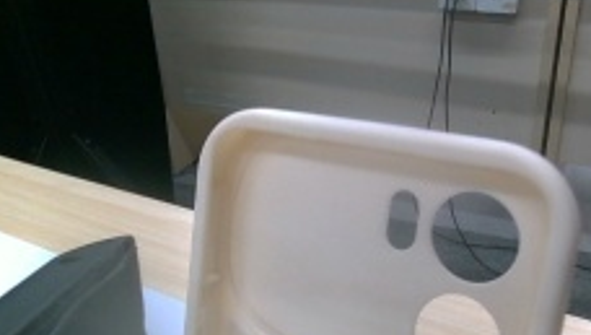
* **the surface at <169, 260> depth value (metres):** 0.4
* **Distance (the surface at <524, 312>, the surface at <169, 260>) (metres):** 0.3
* **the surface at <382, 63> camera range (metres):** 1.4
* **sensor-to-surface at <421, 118> distance (metres):** 1.4
